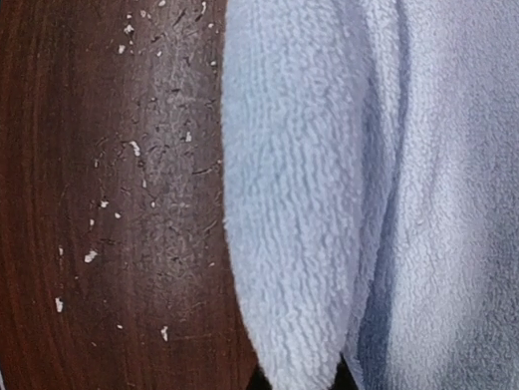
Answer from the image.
To line the gripper up with the towel at (416, 101), it should move 0.032 meters right and 0.067 meters up.
The gripper's remaining advance to be level with the towel at (416, 101) is 0.026 meters.
